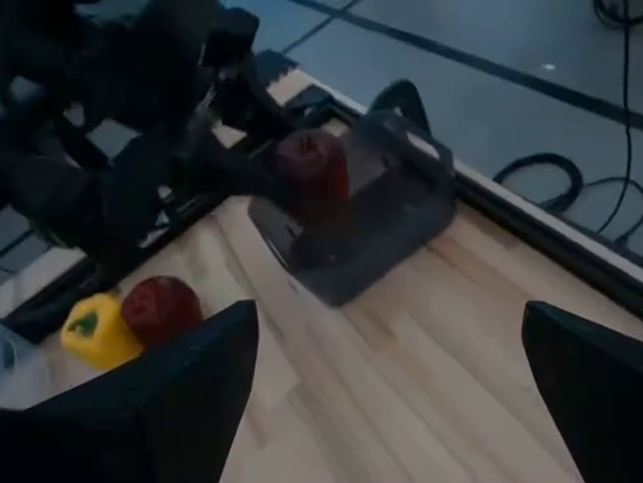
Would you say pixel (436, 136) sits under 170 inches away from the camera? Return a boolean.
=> True
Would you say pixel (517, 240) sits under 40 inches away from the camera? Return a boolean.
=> True
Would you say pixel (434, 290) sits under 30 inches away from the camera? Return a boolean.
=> True
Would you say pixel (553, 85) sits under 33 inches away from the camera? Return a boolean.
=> False
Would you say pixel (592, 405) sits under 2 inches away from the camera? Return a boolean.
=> False
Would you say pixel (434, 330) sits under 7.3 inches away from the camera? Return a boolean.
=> False
